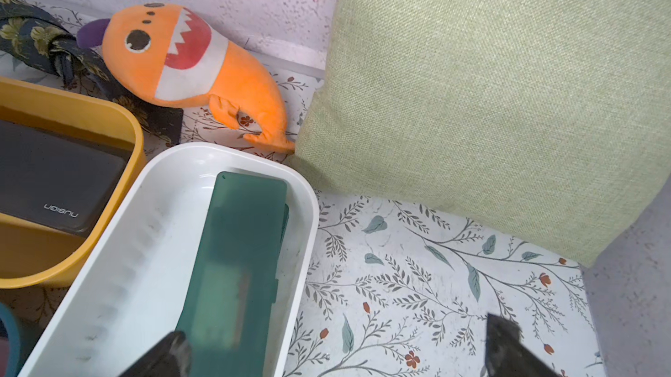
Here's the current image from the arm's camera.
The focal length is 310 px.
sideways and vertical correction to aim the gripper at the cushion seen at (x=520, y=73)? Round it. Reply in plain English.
Centering the claw on the cushion seen at (x=520, y=73) means moving it 0.15 meters right and 0.05 meters up.
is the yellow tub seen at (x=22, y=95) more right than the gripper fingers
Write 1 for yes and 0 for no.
0
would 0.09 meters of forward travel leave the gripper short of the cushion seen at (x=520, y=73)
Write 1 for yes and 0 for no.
1
